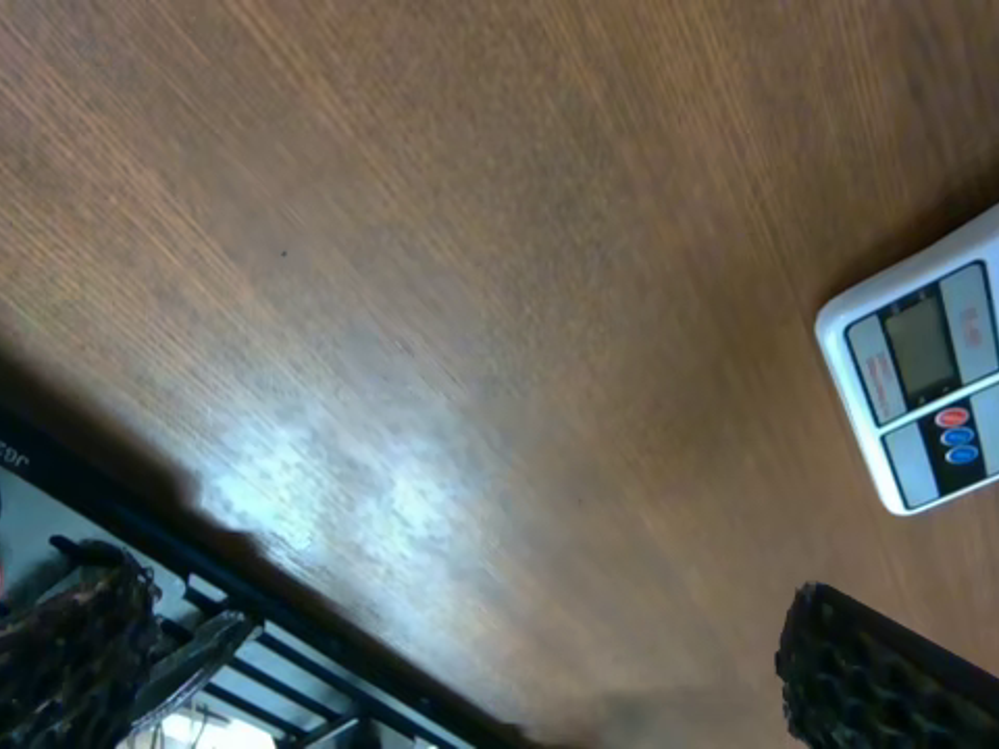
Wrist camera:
Query: How far ahead of your fingertips is the white scale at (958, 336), counting only the way the gripper faces? Measure in centimetres. Answer in JSON.
Result: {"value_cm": 18.7}
Query: How far left or right should I steer the arm to line up with the white scale? Measure in centimetres. Answer in JSON. Count right as positive.
Result: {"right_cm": 19.9}
